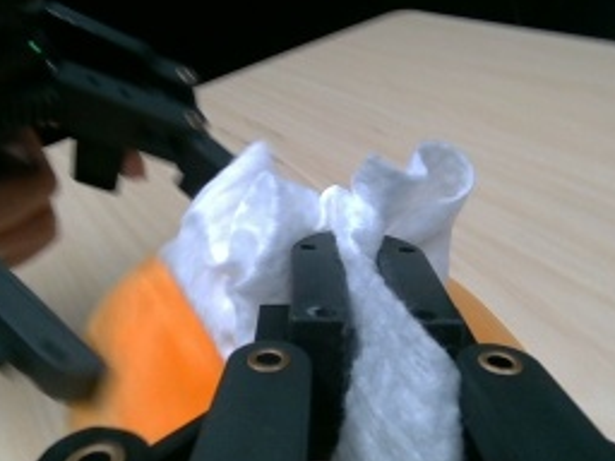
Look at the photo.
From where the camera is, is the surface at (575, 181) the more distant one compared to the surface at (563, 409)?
Yes.
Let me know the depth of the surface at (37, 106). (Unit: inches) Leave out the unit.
6.5
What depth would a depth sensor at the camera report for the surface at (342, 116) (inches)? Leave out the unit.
17.7
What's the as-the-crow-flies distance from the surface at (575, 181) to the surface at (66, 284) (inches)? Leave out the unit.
12.5
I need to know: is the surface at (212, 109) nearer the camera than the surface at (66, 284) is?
No.
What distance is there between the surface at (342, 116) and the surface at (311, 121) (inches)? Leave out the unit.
1.1
